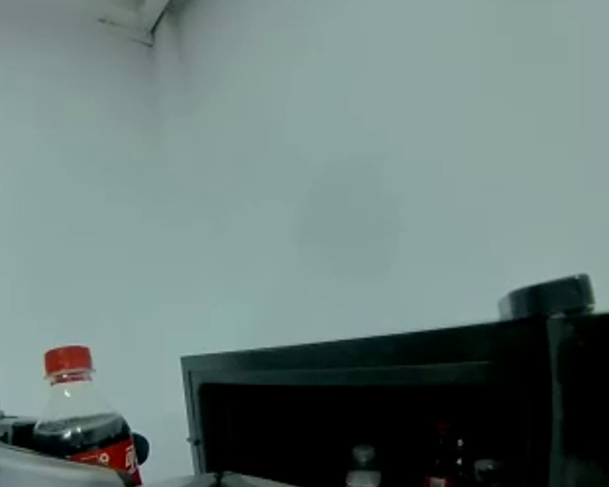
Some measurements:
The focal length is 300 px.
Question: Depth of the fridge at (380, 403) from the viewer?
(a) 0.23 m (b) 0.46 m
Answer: b

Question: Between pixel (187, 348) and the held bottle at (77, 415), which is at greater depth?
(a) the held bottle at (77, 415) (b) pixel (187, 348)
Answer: b

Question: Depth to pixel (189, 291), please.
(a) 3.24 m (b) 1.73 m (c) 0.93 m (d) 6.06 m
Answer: c

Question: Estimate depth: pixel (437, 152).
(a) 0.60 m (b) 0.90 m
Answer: a

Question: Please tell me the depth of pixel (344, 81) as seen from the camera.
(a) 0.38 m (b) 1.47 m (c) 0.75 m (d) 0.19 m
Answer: c

